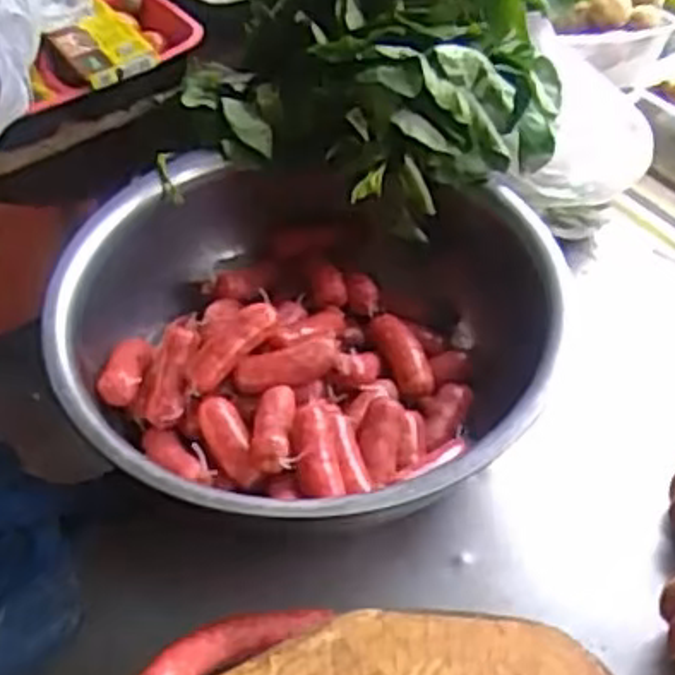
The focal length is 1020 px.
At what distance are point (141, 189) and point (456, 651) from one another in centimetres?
42.2

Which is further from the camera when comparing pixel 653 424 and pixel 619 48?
pixel 619 48

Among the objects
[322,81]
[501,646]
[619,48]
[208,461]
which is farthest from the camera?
[619,48]

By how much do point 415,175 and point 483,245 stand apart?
96 mm

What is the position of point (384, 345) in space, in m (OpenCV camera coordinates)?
(0.038, 0.006, 0.813)

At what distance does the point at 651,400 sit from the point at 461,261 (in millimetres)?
218

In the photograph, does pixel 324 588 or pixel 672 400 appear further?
pixel 672 400

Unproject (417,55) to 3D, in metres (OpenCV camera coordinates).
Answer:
(0.060, -0.212, 0.762)

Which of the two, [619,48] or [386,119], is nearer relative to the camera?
[386,119]

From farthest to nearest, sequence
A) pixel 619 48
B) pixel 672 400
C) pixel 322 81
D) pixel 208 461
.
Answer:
pixel 619 48 → pixel 672 400 → pixel 322 81 → pixel 208 461

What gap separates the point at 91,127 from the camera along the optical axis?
2.827 feet

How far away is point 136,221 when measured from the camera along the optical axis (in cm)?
83.1

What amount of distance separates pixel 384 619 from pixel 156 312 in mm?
395

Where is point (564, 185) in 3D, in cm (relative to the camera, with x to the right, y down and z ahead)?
(20.0, -13.4, 88.8)

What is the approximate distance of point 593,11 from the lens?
107.7 centimetres

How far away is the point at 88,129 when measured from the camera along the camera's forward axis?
862 mm

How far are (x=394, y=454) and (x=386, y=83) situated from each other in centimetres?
27.9

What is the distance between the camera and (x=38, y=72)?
33.73 inches

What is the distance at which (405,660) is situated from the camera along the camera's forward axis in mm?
591

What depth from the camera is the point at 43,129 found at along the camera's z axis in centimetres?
84.6

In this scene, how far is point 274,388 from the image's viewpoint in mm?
750

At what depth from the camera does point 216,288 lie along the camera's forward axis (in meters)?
0.85

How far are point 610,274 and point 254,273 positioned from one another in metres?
0.33
